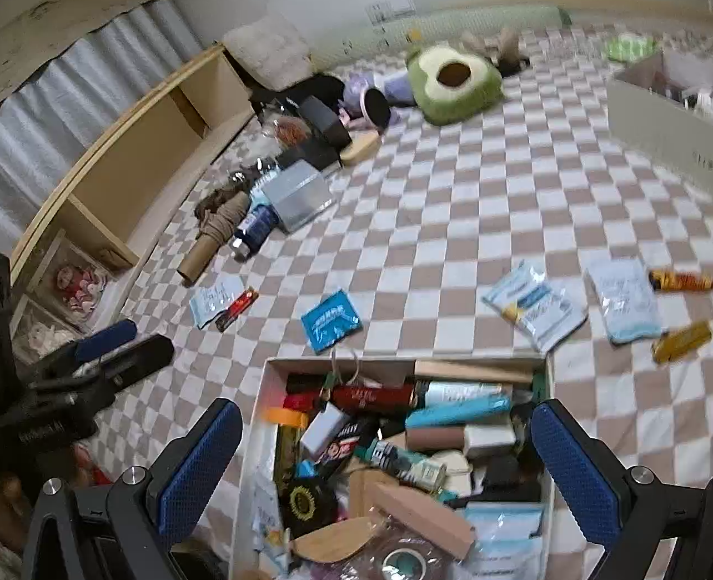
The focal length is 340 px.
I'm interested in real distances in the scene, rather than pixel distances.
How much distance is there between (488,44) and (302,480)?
35.21 inches

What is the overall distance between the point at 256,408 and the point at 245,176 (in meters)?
0.498

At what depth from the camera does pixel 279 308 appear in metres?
0.470

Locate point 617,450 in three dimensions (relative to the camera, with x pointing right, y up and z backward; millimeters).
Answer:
(209, -130, -196)

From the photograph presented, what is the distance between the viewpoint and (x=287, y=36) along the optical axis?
0.979 m

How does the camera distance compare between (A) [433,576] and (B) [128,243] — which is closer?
(A) [433,576]

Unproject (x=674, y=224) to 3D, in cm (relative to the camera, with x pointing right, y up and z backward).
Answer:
(38.3, 8.7, -27.6)

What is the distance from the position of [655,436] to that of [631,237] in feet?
0.752

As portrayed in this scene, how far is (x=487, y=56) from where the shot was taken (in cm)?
63.2

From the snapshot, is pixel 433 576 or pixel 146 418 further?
pixel 146 418

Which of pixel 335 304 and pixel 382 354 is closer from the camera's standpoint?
pixel 382 354

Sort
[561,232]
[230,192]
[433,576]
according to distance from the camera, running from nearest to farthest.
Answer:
1. [433,576]
2. [561,232]
3. [230,192]

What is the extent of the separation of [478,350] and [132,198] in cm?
107.4

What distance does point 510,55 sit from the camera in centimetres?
61.7

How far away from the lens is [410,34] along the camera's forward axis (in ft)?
2.976

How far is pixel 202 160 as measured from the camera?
3.109 ft

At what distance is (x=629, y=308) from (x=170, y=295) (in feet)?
2.335

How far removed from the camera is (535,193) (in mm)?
398

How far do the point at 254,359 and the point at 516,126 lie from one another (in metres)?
0.554

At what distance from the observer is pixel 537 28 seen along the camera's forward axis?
728mm

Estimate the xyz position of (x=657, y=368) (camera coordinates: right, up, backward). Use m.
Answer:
(0.268, -0.068, -0.214)

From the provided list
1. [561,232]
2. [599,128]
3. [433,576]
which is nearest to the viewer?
[433,576]

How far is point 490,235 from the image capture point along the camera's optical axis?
0.390 m
